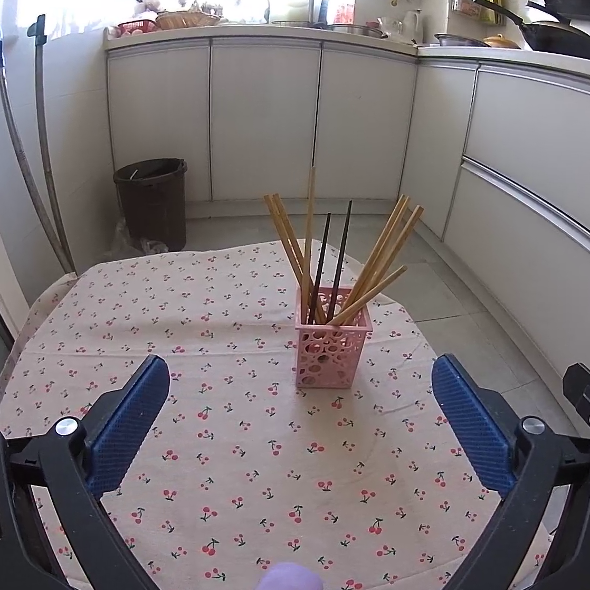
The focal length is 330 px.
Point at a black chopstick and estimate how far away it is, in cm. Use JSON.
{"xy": [330, 315], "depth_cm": 36.0}
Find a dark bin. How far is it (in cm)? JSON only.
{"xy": [151, 187], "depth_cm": 90.0}
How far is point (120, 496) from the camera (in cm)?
22.3
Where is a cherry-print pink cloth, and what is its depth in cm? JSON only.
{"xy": [250, 473], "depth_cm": 27.3}
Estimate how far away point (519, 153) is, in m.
0.679
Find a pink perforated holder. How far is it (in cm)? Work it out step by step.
Location: (327, 351)
Edges: (297, 339), (363, 343)
Span in the image = sqrt((363 - 297)^2 + (343 - 339)^2) = 66 px
Actual span ≈ 6.9 cm
Distance from the camera = focal length * actual span / span in the image = 330 * 6.9 / 66 = 34.5 cm
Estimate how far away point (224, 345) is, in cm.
41.8
